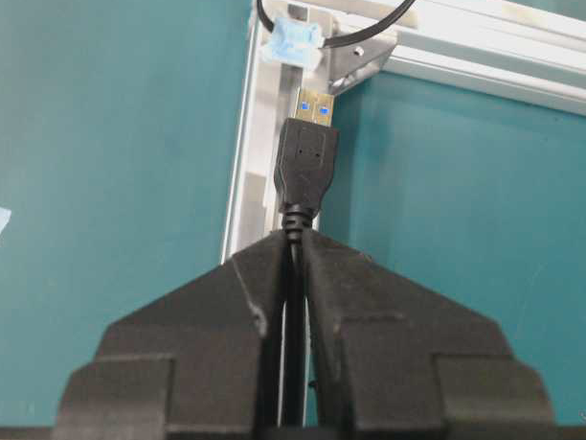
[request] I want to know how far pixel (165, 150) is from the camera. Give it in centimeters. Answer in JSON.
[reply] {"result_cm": 23}
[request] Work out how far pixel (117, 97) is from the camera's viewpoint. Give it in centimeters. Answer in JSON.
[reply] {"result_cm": 24}
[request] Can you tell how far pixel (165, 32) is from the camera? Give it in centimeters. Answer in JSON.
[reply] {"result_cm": 25}
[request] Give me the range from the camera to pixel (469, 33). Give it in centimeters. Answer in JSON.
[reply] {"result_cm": 25}
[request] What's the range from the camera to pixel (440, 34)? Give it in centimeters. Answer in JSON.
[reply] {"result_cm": 25}
